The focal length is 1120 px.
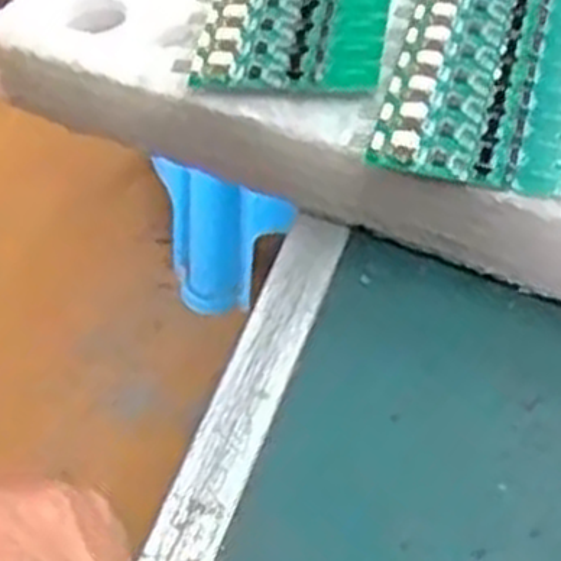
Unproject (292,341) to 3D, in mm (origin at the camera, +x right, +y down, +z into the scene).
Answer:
(4, 19, 344)

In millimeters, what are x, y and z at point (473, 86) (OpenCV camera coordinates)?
(63, -63, 371)

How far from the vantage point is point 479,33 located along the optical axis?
0.390 metres

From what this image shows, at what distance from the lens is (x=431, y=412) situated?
1.076ft

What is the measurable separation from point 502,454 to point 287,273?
0.308 feet

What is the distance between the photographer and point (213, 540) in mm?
296

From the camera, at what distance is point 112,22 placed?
1.363ft

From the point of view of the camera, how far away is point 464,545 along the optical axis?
29.6 cm

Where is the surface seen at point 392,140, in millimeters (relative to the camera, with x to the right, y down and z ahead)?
(34, -42, 347)

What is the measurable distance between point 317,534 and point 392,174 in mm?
115

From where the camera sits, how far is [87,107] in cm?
40.1

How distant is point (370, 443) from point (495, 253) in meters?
0.075

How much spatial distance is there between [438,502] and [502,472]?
21 mm

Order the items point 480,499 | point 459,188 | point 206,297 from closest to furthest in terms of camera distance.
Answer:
point 480,499 → point 459,188 → point 206,297

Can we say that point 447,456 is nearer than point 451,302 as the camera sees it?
Yes

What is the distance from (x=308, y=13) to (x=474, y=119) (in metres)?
0.074

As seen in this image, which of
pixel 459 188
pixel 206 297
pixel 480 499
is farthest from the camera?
pixel 206 297

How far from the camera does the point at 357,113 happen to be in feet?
1.182

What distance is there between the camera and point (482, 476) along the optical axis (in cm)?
31.1

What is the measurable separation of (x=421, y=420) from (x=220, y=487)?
6.3 centimetres

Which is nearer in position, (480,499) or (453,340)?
(480,499)

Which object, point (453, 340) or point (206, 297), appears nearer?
point (453, 340)

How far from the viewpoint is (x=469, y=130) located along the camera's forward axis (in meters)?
0.354
